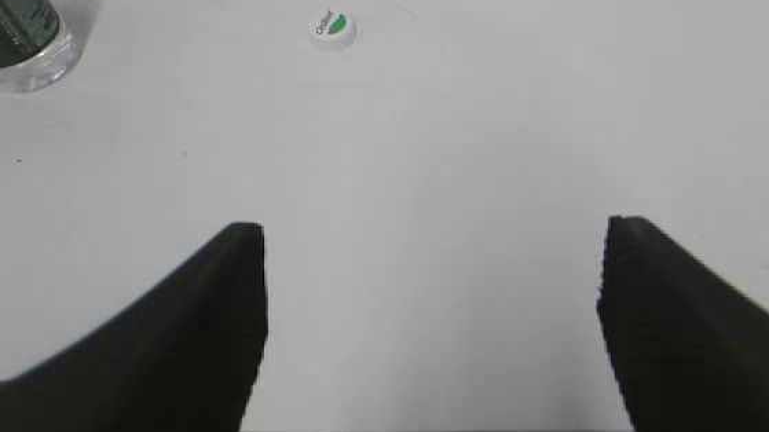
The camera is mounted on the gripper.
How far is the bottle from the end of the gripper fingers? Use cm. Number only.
40.2
